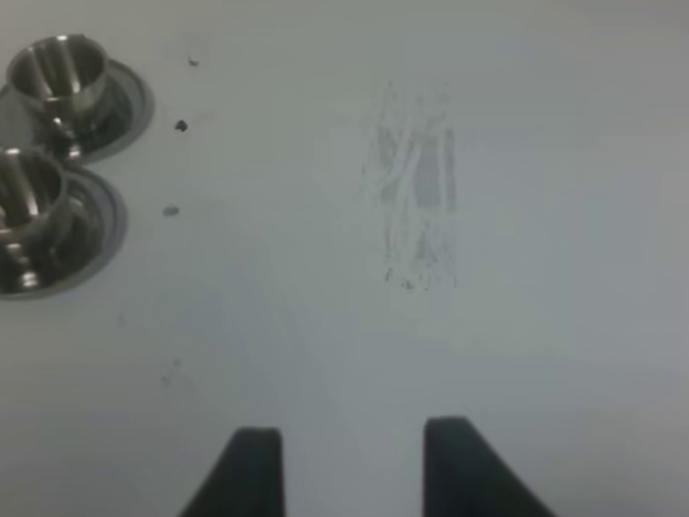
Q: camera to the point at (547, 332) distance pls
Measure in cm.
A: 42.9 centimetres
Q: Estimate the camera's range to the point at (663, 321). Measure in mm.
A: 433 millimetres
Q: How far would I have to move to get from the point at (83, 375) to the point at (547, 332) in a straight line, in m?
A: 0.227 metres
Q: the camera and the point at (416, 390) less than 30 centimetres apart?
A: No
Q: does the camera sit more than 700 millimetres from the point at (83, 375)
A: No
